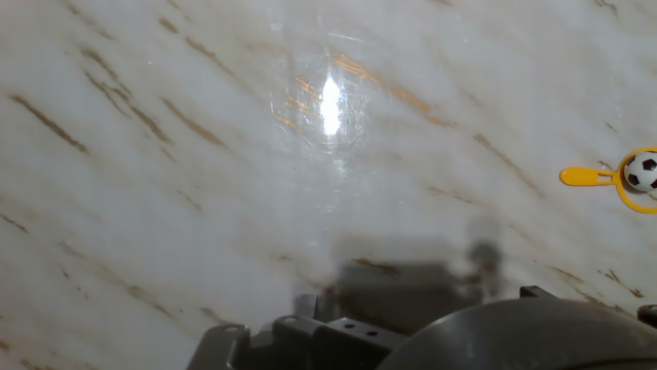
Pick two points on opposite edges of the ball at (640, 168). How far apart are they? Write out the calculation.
True size ~ 3.2 cm
Endpoints: (640, 153), (640, 190)
Size in pixels = 190 - 153 = 37 px
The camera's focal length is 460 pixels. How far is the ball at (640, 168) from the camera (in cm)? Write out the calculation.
Depth = focal length * true size / size in pixels = 460 * 3.2 / 37 = 39.8 cm
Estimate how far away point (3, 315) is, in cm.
42.3
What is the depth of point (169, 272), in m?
0.425
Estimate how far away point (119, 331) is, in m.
0.425
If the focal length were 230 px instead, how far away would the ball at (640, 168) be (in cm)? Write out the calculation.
Depth = focal length * true size / size in pixels = 230 * 3.2 / 37 = 19.9 cm
